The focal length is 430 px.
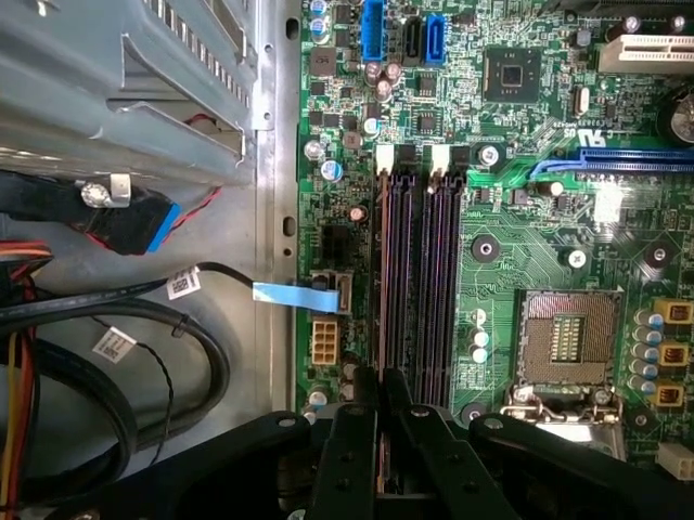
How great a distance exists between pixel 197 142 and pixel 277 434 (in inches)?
3.16

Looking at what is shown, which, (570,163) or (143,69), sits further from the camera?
(570,163)

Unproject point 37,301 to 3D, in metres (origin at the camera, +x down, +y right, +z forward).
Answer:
(0.014, -0.122, 0.166)

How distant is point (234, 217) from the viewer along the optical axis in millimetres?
195

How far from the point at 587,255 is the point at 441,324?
2.75 inches

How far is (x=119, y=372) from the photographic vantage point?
8.05 inches

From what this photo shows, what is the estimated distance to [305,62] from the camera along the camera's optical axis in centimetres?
17.4

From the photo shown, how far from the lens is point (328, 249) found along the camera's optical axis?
173 mm

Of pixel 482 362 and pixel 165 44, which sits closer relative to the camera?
pixel 165 44

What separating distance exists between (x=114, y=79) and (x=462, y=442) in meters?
0.101

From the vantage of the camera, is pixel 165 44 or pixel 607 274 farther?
pixel 607 274

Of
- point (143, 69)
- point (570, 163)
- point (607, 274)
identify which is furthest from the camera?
point (607, 274)

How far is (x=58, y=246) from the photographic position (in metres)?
0.196

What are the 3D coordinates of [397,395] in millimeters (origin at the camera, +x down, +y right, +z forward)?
(42, 16, 137)

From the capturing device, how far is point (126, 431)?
0.580 ft

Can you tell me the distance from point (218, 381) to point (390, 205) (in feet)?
0.375

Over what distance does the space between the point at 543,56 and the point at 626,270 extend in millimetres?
97

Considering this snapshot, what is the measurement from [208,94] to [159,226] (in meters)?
0.055

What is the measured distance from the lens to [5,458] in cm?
14.4

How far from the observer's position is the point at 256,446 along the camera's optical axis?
9.5 centimetres

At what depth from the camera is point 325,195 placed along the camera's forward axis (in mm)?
180

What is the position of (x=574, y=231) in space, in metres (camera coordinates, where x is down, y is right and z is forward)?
(-0.014, 0.097, 0.182)

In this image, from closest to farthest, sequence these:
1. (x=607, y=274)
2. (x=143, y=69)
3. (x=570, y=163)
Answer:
(x=143, y=69), (x=570, y=163), (x=607, y=274)
